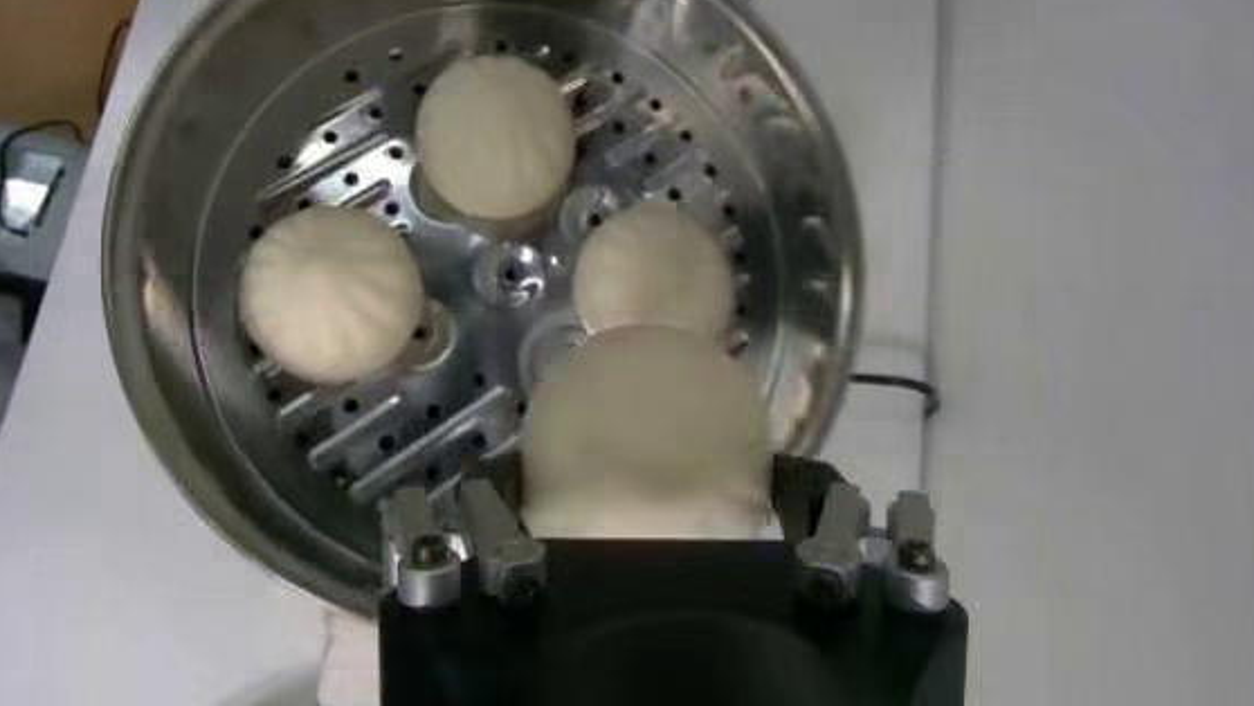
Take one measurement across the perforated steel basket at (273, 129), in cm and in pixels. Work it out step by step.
Real span ≈ 29.1 cm
Edge pixels: (115, 353), (812, 99)
Apparent span = √((812 - 115)² + (353 - 99)²) = 742 px
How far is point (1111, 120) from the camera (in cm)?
43.4
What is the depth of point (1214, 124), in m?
0.368
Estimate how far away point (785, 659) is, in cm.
12.7
